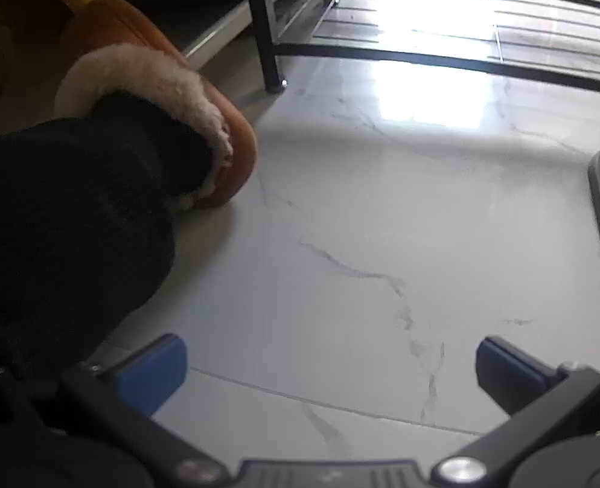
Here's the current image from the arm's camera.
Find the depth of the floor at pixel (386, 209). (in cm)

37.3

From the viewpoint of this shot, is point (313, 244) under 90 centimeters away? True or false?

true

